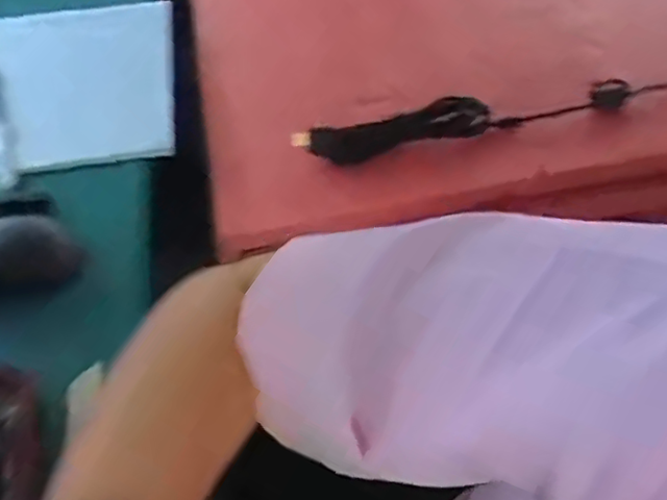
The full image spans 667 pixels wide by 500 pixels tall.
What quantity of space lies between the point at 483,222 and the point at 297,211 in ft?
0.919

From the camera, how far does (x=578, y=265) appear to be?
0.233 metres

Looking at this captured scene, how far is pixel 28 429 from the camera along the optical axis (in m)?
0.412

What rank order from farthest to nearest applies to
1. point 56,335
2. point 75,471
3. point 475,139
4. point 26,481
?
point 475,139
point 56,335
point 26,481
point 75,471

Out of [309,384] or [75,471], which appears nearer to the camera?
[309,384]

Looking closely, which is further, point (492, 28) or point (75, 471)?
point (492, 28)

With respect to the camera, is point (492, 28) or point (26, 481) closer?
point (26, 481)

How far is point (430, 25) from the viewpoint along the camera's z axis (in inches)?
30.65

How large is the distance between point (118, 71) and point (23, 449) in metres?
0.335

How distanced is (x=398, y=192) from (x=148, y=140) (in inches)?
8.30

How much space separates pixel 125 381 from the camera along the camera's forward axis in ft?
1.037

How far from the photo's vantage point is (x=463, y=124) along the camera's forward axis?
1.901 feet

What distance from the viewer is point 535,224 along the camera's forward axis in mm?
262

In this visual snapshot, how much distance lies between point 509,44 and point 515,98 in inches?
2.56

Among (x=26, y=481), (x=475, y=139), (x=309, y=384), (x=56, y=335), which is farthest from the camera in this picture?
(x=475, y=139)

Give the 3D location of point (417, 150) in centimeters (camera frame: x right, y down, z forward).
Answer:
(7.1, -8.5, 57.1)

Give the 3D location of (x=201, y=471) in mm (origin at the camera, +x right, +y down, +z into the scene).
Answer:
(-61, 102, 313)

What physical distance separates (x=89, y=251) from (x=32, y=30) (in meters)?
0.250

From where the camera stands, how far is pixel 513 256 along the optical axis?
0.251 m

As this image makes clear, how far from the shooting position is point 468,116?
0.578m

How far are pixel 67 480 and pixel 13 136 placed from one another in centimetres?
36.5

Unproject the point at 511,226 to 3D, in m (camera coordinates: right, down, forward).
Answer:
(0.070, -0.009, 0.265)

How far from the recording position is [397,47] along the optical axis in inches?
31.76
